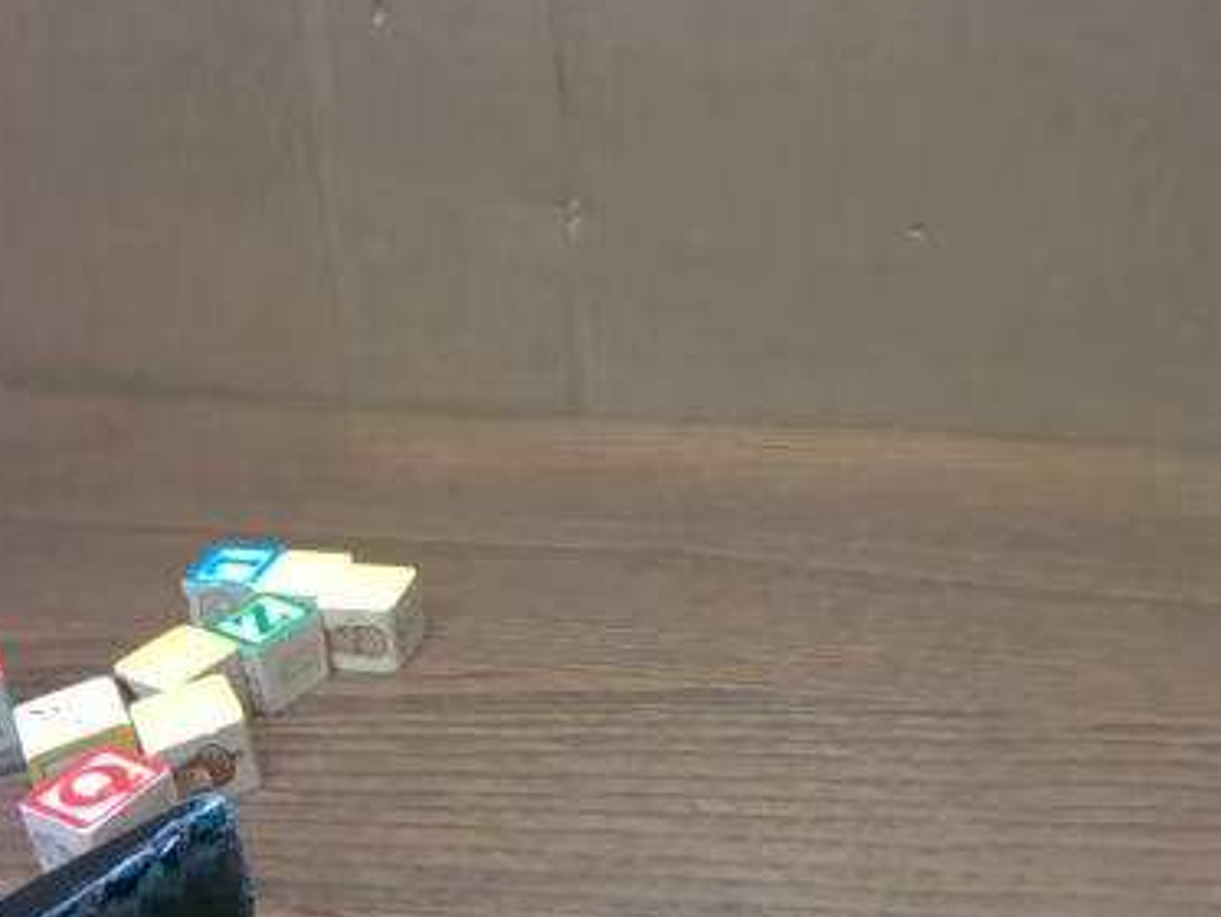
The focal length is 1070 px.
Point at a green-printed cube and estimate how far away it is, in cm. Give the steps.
Pixel: (279, 633)
Endpoints: (255, 602), (302, 692)
Span in the image = sqrt((302 - 255)^2 + (692 - 602)^2) = 102 px
Actual span: about 3.9 cm
Depth = focal length * actual span / span in the image = 1070 * 3.9 / 102 = 40.9 cm
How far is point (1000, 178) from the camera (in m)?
0.57
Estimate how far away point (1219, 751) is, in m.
0.38
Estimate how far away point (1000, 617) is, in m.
0.46
